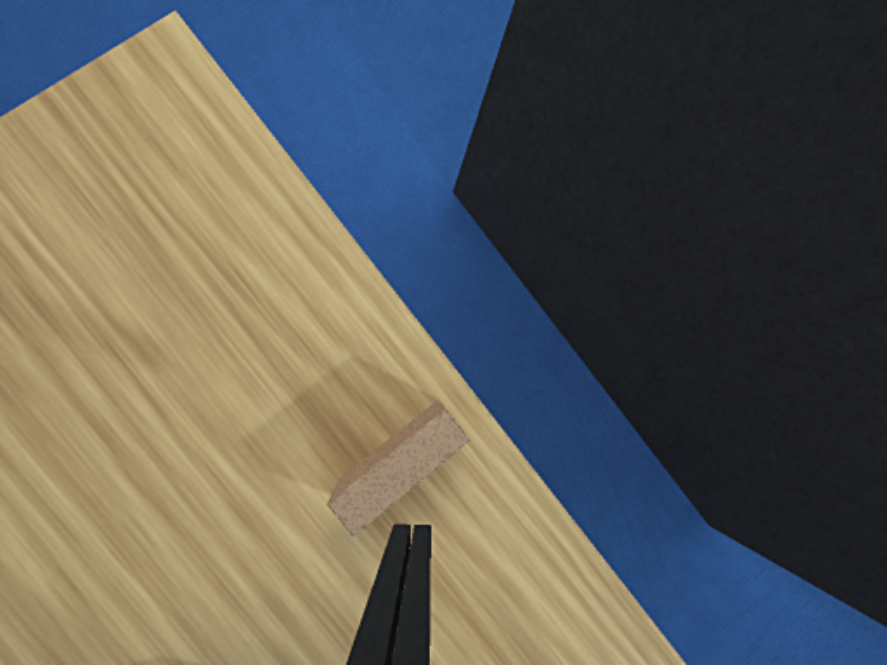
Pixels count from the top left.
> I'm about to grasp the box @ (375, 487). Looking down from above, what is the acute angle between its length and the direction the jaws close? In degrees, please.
39 degrees
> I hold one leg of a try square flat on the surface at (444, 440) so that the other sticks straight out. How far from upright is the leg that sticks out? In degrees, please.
0 degrees
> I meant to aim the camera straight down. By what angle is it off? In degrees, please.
7 degrees
